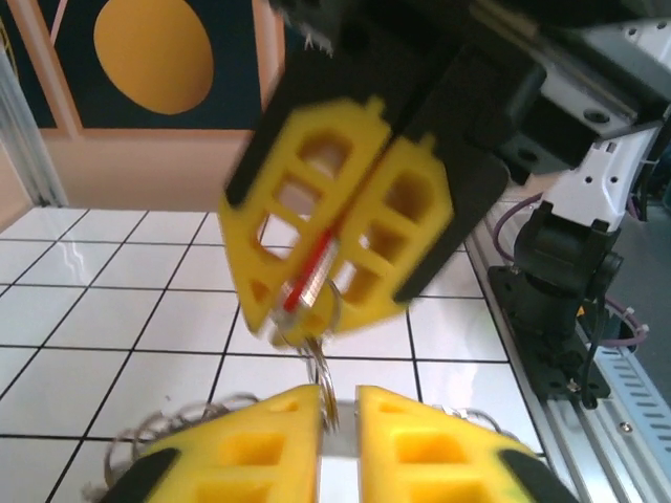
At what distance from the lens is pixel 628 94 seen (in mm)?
93

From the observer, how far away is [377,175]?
8.9 centimetres

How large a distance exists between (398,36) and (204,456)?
8.6 centimetres

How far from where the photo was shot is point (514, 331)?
45.5cm

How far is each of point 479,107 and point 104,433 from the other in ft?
1.343

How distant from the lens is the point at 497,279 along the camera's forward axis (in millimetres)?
530

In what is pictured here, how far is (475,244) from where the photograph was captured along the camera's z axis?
60.6 centimetres

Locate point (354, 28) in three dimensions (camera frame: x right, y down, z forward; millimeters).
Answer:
(4, -47, 85)

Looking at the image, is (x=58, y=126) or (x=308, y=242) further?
(x=58, y=126)

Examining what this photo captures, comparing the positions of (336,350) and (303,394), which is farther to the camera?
(336,350)

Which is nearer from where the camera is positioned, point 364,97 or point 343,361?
point 364,97

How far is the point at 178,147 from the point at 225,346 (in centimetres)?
40.8

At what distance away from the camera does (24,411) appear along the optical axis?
14.99 inches

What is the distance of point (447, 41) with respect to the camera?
8.4 cm

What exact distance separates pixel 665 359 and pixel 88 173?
886 millimetres

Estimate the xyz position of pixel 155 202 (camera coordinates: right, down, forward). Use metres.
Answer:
(-0.326, -0.094, 0.758)

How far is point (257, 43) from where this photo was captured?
0.610 m
